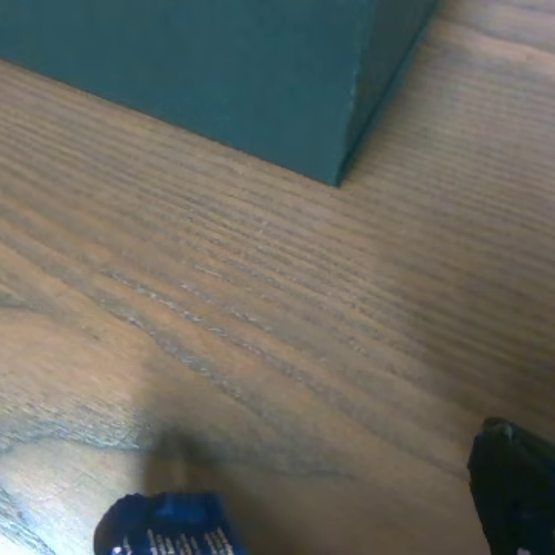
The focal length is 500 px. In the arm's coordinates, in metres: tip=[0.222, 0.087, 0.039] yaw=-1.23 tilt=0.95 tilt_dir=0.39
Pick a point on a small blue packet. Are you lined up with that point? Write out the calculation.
Small blue packet: pixel (165, 523)
Spot straight below the gripper: (237, 490)
Gap right in the picture ≈ -0.016 m
Gap up in the picture ≈ -0.009 m
Picture right, in the arm's axes = (cos(yaw), sin(yaw)) = (cos(-1.23), sin(-1.23)) = (0.334, -0.942)
Picture up, in the arm's axes = (-sin(yaw), cos(yaw)) = (0.942, 0.334)
Move = gap right × picture right + gap up × picture up = -0.016 × (0.334, -0.942) + (-0.009) × (0.942, 0.334) = (-0.014, 0.012) m
Goal = tip + move = (0.222, 0.087) + (-0.014, 0.012) = (0.208, 0.099) m
Distance to move = √((-0.014)² + 0.012²) = 0.018 m
Lined up (within 0.02 m)? 0.018 < 0.02, so yes
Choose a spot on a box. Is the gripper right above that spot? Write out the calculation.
Box: pixel (269, 74)
Spot straight below the gripper: (237, 490)
Gap right in the picture ≈ 0.012 m
Gap up in the picture ≈ 0.114 m
Picture right, in the arm's axes = (cos(yaw), sin(yaw)) = (cos(-1.23), sin(-1.23)) = (0.334, -0.942)
Picture up, in the arm's axes = (-sin(yaw), cos(yaw)) = (0.942, 0.334)
Move = gap right × picture right + gap up × picture up = 0.012 × (0.334, -0.942) + 0.114 × (0.942, 0.334) = (0.111, 0.027) m
Goal = tip + move = (0.222, 0.087) + (0.111, 0.027) = (0.333, 0.114) m
Distance to move = √(0.111² + 0.027²) = 0.114 m
Lined up (within 0.02 m)? 0.114 ≥ 0.02, so no
